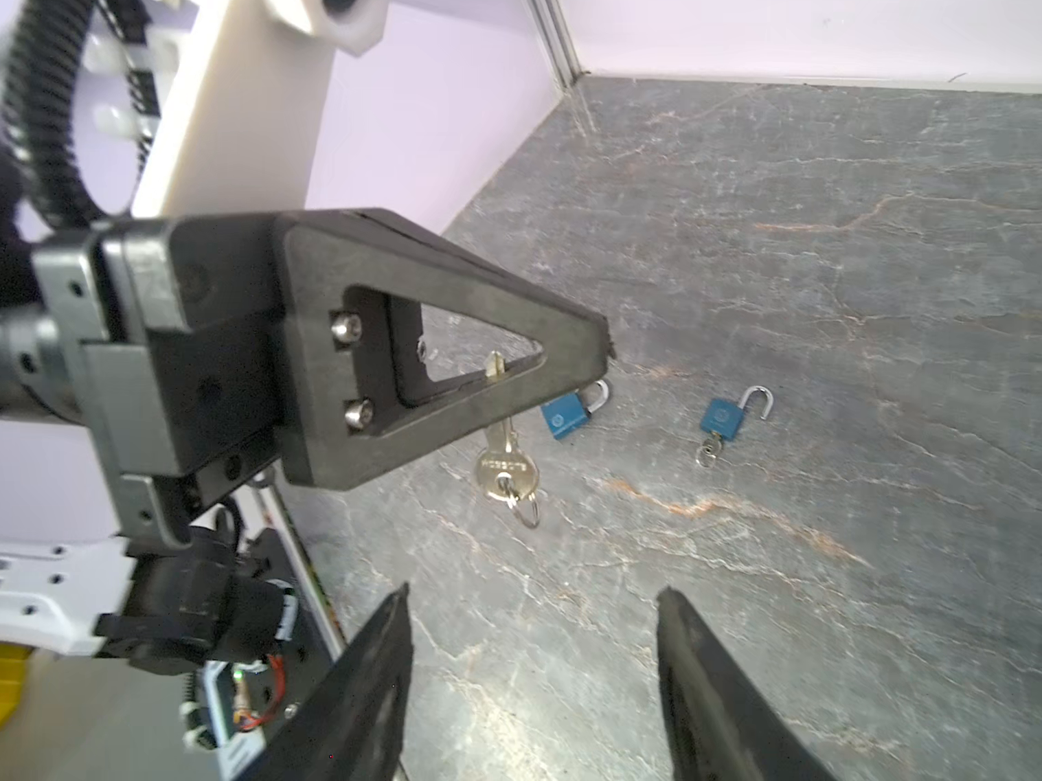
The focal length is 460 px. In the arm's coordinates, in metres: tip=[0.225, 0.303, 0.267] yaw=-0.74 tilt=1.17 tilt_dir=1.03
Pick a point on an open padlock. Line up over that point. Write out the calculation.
Open padlock: pixel (726, 417)
Where the gripper would land: (714, 694)
Offset right in the image ≈ 0.048 m
Offset up in the image ≈ 0.159 m
Image right, in the arm's axes = (cos(yaw), sin(yaw)) = (cos(-0.74), sin(-0.74)) = (0.738, -0.674)
Image up, in the arm's axes = (-sin(yaw), cos(yaw)) = (0.674, 0.738)
Move = offset right × image right + offset up × image up = 0.048 × (0.738, -0.674) + 0.159 × (0.674, 0.738) = (0.143, 0.085) m
Goal = tip + move = (0.225, 0.303) + (0.143, 0.085) = (0.368, 0.388) m
Length of the move = √(0.143² + 0.085²) = 0.166 m
Already lined up (within 0.02 m)? 0.166 ≥ 0.02, so no
